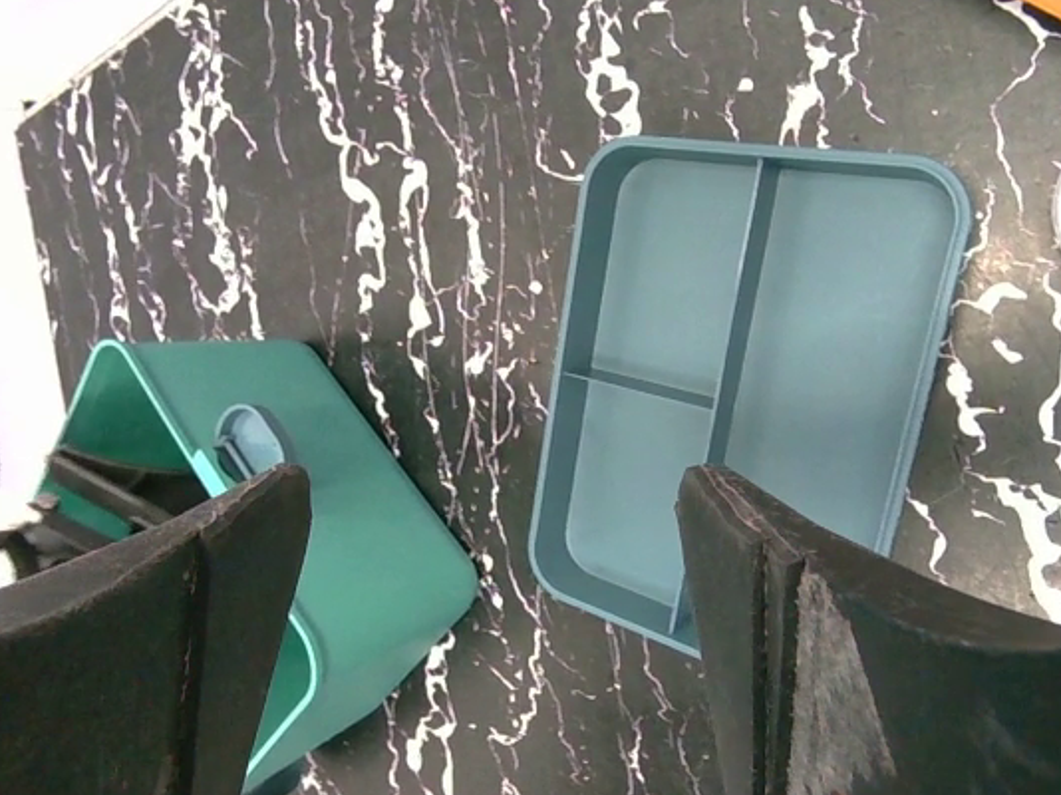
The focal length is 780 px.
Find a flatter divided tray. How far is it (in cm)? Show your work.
Pixel: (761, 289)
Edge pixels: (559, 369), (920, 422)
Apparent span = sqrt((920 - 559)**2 + (422 - 369)**2) = 365 px
True span ~ 15.5 cm
Depth = focal length * true span / apparent span = 780 * 15.5 / 365 = 33.1 cm
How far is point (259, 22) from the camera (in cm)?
49.4
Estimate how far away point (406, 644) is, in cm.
39.3
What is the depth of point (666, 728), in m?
0.381
